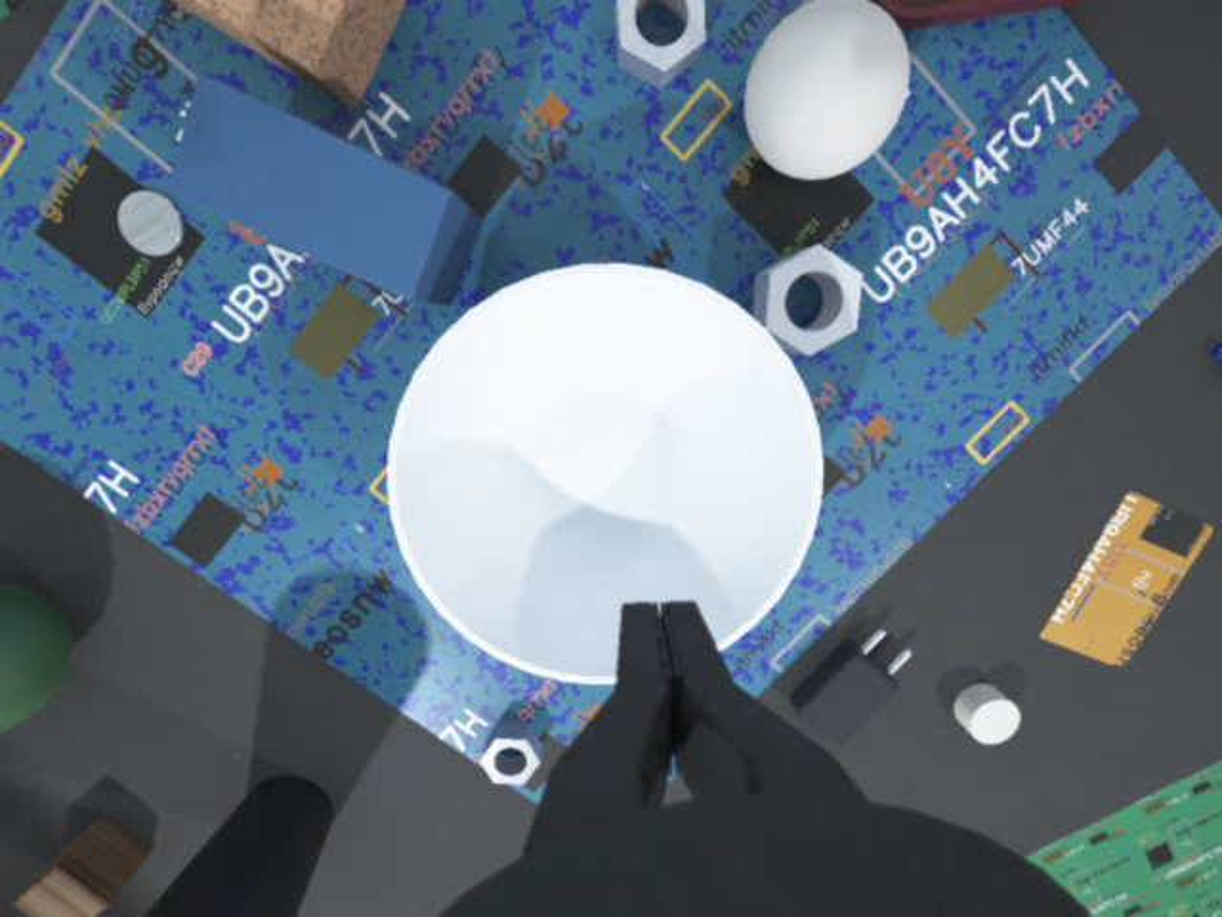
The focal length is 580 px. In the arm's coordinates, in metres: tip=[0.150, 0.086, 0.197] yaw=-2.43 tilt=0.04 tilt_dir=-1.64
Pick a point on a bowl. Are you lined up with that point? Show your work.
Bowl: at (602, 465)
Going straight down, the gripper lands at: (614, 458)
Error right in the image ≈ -0.005 m
Error up in the image ≈ -0.002 m
Image right, in the arm's axes = (cos(yaw), sin(yaw)) = (cos(-2.43), sin(-2.43)) = (-0.757, -0.653)
Image up, in the arm's axes = (-sin(yaw), cos(yaw)) = (0.653, -0.757)
Move = error right × image right + error up × image up = -0.005 × (-0.757, -0.653) + (-0.002) × (0.653, -0.757) = (0.002, 0.005) m
New position = tip + move = (0.150, 0.086) + (0.002, 0.005) = (0.152, 0.091) m
Length of the move = √(0.002² + 0.005²) = 0.005 m
Lined up (within 0.02 m)? 0.005 < 0.02, so yes
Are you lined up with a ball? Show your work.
Ball: at (827, 88)
Going straight down, the gripper lands at: (614, 458)
Error right in the image ≈ 0.072 m
Error up in the image ≈ 0.134 m
Image right, in the arm's axes = (cos(yaw), sin(yaw)) = (cos(-2.43), sin(-2.43)) = (-0.757, -0.653)
Image up, in the arm's axes = (-sin(yaw), cos(yaw)) = (0.653, -0.757)
Move = error right × image right + error up × image up = 0.072 × (-0.757, -0.653) + 0.134 × (0.653, -0.757) = (0.033, -0.148) m
New position = tip + move = (0.150, 0.086) + (0.033, -0.148) = (0.183, -0.062) m
Length of the move = √(0.033² + (-0.148)²) = 0.152 m
Lined up (within 0.02 m)? 0.152 ≥ 0.02, so no
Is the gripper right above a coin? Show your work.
Coin: at (151, 222)
Going straight down, the gripper lands at: (614, 458)
Error right in the image ≈ -0.185 m
Error up in the image ≈ 0.107 m
Image right, in the arm's axes = (cos(yaw), sin(yaw)) = (cos(-2.43), sin(-2.43)) = (-0.757, -0.653)
Image up, in the arm's axes = (-sin(yaw), cos(yaw)) = (0.653, -0.757)
Move = error right × image right + error up × image up = -0.185 × (-0.757, -0.653) + 0.107 × (0.653, -0.757) = (0.210, 0.040) m
New position = tip + move = (0.150, 0.086) + (0.210, 0.040) = (0.360, 0.126) m
Length of the move = √(0.210² + 0.040²) = 0.214 m
Lined up (within 0.02 m)? 0.214 ≥ 0.02, so no
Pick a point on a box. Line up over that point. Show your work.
Box: at (321, 195)
Going straight down, the gripper lands at: (614, 458)
Error right in the image ≈ -0.092 m
Error up in the image ≈ 0.103 m
Image right, in the arm's axes = (cos(yaw), sin(yaw)) = (cos(-2.43), sin(-2.43)) = (-0.757, -0.653)
Image up, in the arm's axes = (-sin(yaw), cos(yaw)) = (0.653, -0.757)
Move = error right × image right + error up × image up = -0.092 × (-0.757, -0.653) + 0.103 × (0.653, -0.757) = (0.137, -0.018) m
New position = tip + move = (0.150, 0.086) + (0.137, -0.018) = (0.287, 0.068) m
Length of the move = √(0.137² + (-0.018)²) = 0.138 m
Lined up to begin with (within 0.02 m)? 0.138 ≥ 0.02, so no
